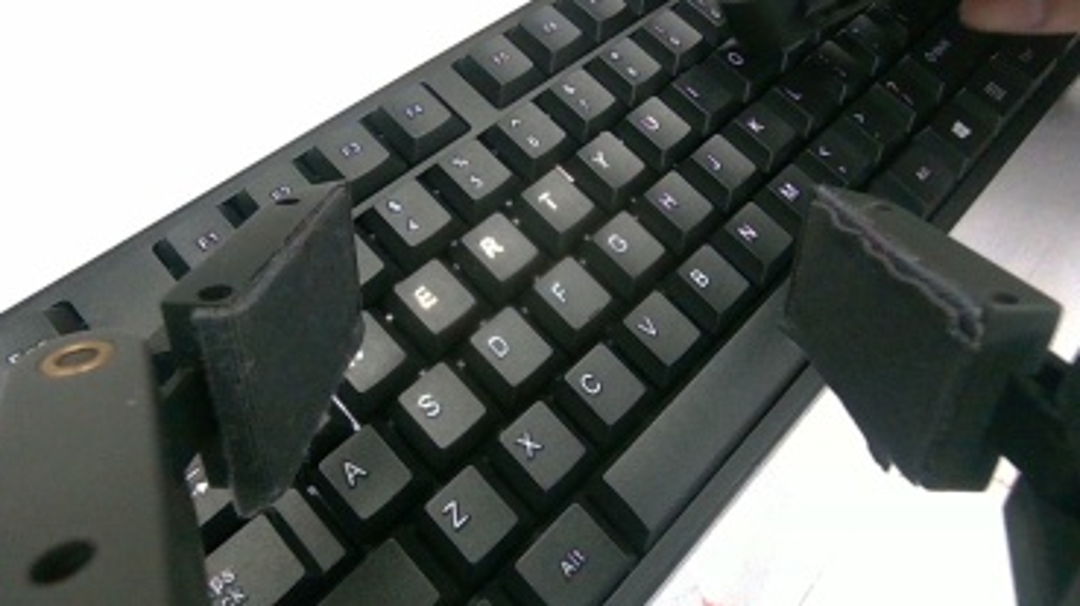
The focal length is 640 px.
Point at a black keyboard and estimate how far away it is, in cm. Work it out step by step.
Pixel: (586, 165)
Endpoints: (434, 59), (707, 520)
Size in pixels = sqrt((707 - 434)**2 + (520 - 59)**2) = 536 px
Real size ~ 13.0 cm
Distance from the camera = focal length * real size / size in pixels = 640 * 13.0 / 536 = 15.5 cm
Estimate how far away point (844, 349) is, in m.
0.09
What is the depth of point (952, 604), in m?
0.14
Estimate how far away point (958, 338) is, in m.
0.07
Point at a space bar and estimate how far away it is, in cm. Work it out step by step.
Pixel: (654, 478)
Endpoints: (683, 392), (737, 442)
Size in pixels = sqrt((737 - 683)**2 + (442 - 392)**2) = 74 px
Real size ~ 1.5 cm
Distance from the camera = focal length * real size / size in pixels = 640 * 1.5 / 74 = 13.0 cm
